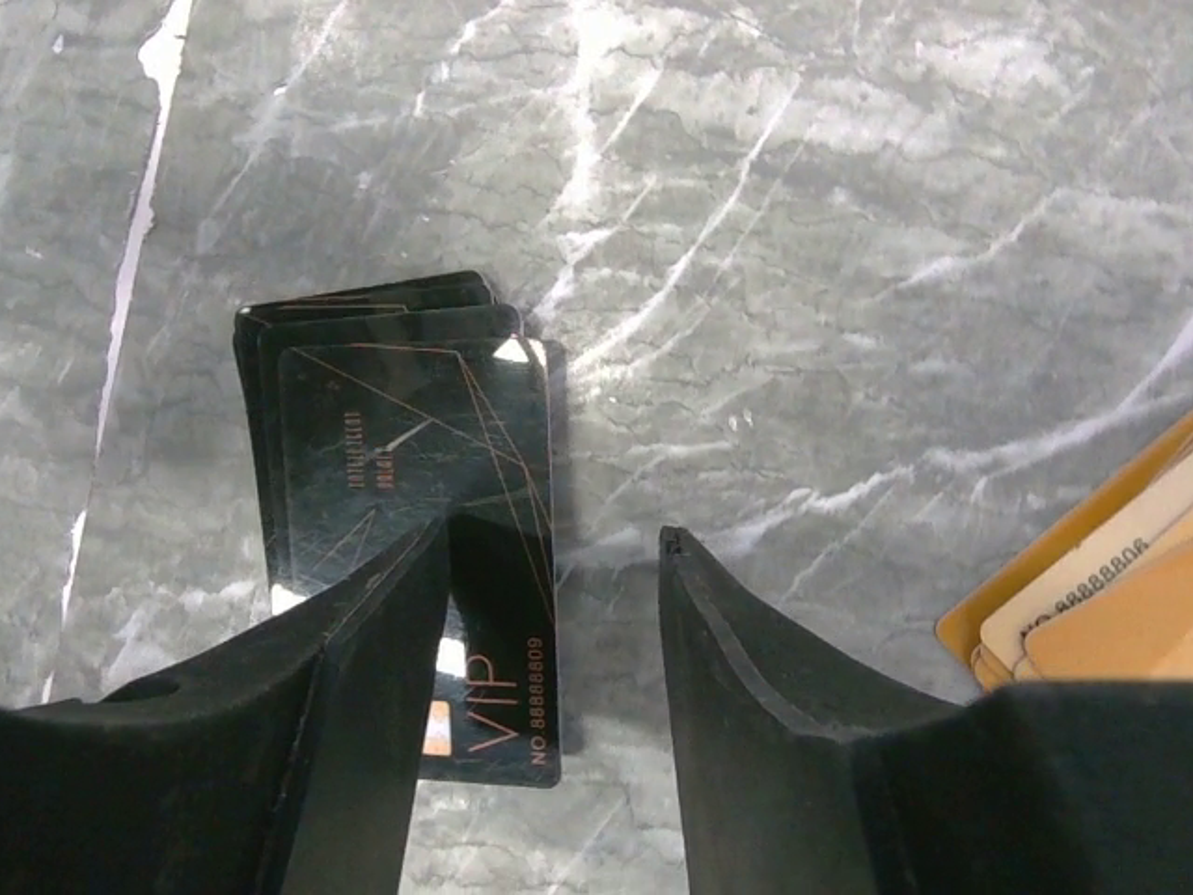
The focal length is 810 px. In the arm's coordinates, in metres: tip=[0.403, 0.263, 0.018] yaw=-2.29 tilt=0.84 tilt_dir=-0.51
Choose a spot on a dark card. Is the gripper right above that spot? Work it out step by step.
Dark card: pixel (416, 420)
Spot straight below the gripper: (555, 541)
Offset right in the image ≈ -0.027 m
Offset up in the image ≈ 0.023 m
Image right, in the arm's axes = (cos(yaw), sin(yaw)) = (cos(-2.29), sin(-2.29)) = (-0.659, -0.752)
Image up, in the arm's axes = (-sin(yaw), cos(yaw)) = (0.752, -0.659)
Move = offset right * image right + offset up * image up = -0.027 * (-0.659, -0.752) + 0.023 * (0.752, -0.659) = (0.035, 0.005) m
Target = tip + move = (0.403, 0.263) + (0.035, 0.005) = (0.438, 0.268) m
Distance to move = sqrt(0.035^2 + 0.005^2) = 0.035 m
Lined up (within 0.02 m)? 0.035 >= 0.02, so no
